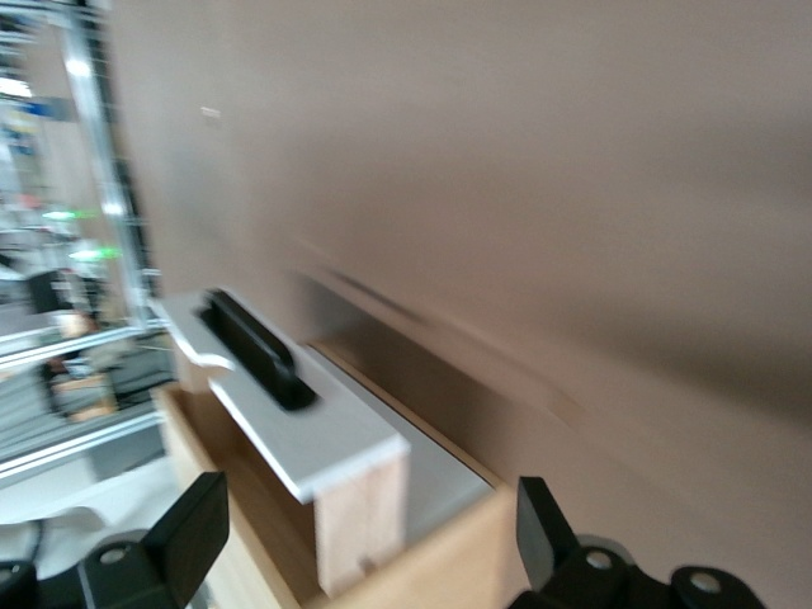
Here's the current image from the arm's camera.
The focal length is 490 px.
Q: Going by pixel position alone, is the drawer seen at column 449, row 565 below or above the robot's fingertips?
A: below
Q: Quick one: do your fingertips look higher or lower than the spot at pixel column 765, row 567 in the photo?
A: higher
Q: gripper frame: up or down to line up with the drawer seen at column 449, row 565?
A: down
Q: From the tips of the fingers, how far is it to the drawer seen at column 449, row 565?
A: 291 mm
